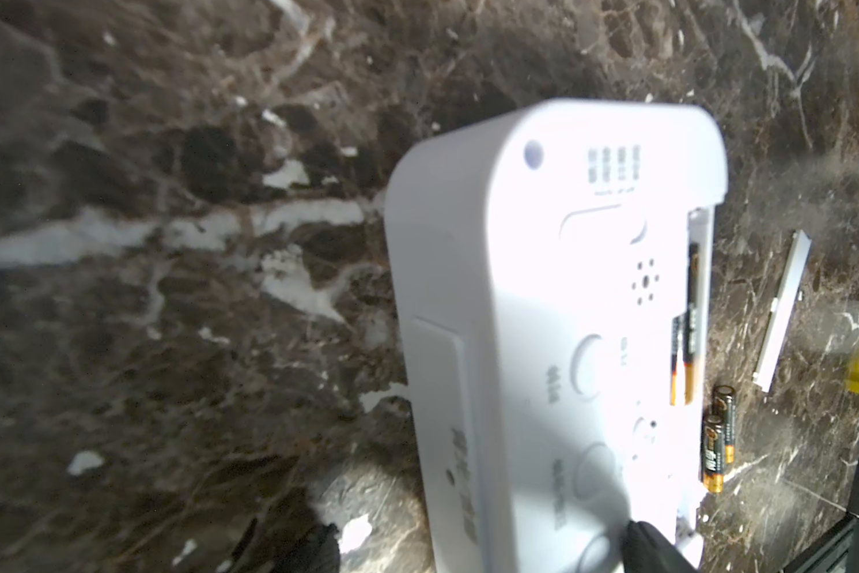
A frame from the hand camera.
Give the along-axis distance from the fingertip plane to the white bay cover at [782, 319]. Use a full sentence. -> For the fingertips to be even with the white bay cover at [782, 319], the arm must advance 162 mm.
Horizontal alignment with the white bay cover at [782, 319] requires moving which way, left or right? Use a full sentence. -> With the gripper as reference, the white bay cover at [782, 319] sits to the right.
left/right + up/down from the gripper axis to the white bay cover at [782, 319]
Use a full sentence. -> To center the white bay cover at [782, 319] on the tool axis, the gripper moves 200 mm right and 25 mm down.
